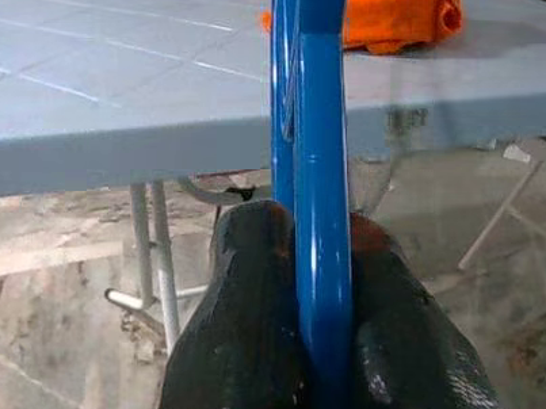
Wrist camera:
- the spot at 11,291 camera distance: 128.7 cm
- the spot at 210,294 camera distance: 7.3 cm
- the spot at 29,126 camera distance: 34.1 cm
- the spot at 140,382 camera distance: 107.6 cm
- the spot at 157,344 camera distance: 115.7 cm
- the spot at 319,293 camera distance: 6.6 cm
